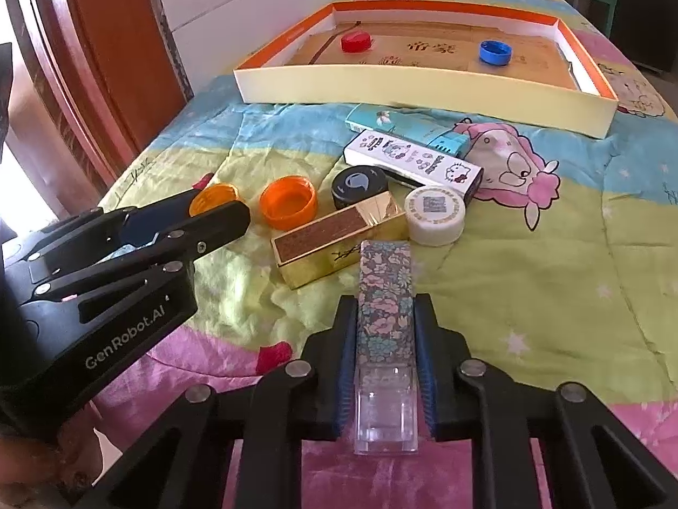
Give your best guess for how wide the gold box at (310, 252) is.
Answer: around 2.4 centimetres
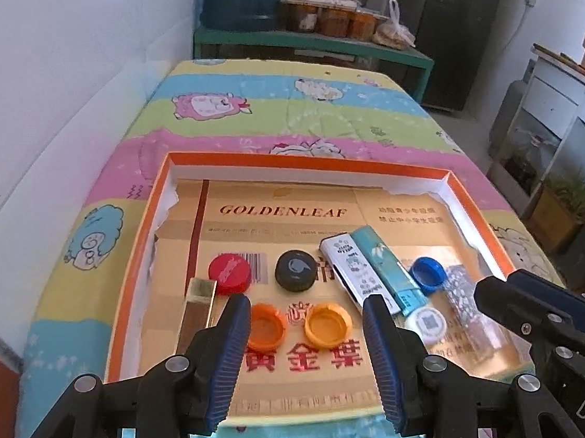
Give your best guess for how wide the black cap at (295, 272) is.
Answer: around 2.9 centimetres
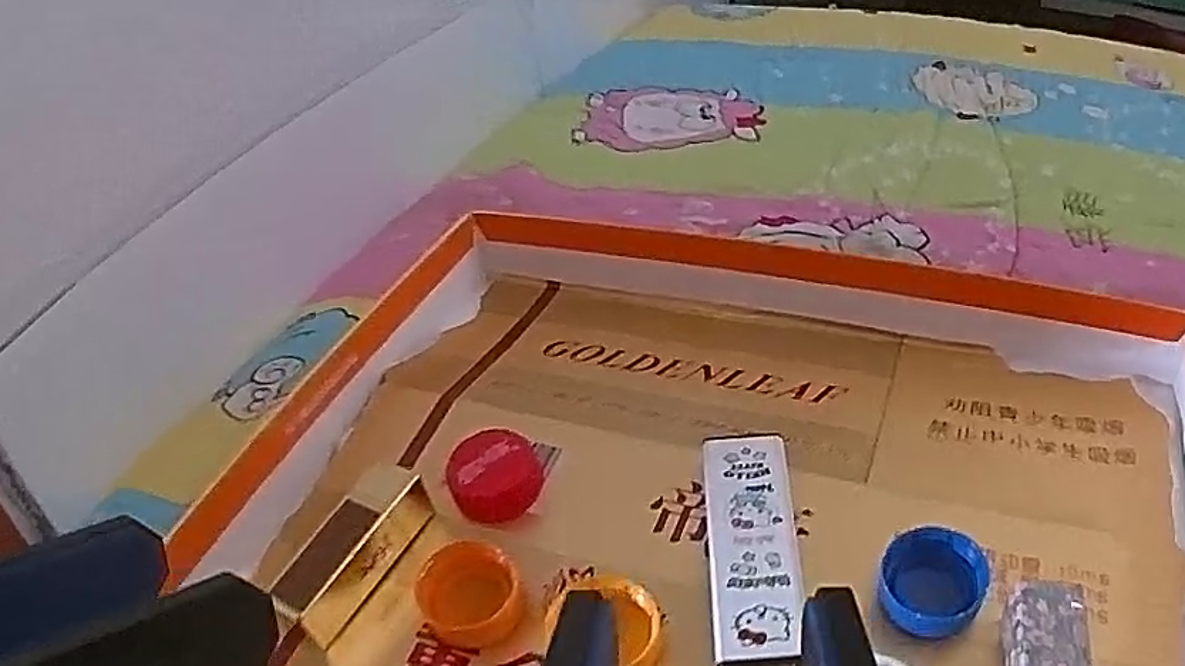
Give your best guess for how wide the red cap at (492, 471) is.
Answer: around 3.0 centimetres
